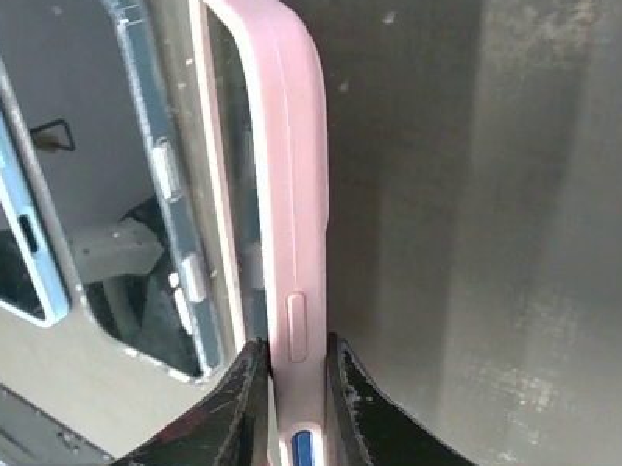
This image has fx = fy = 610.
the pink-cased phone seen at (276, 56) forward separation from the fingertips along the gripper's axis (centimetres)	1.1
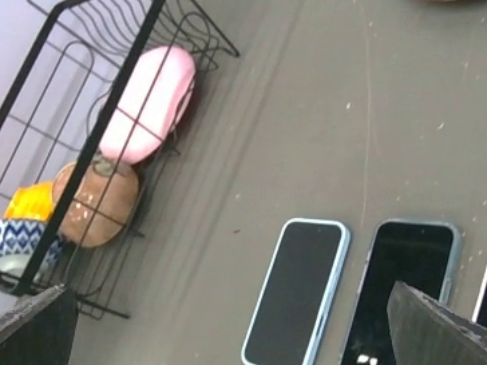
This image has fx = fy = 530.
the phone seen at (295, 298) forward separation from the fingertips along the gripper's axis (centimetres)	18.0
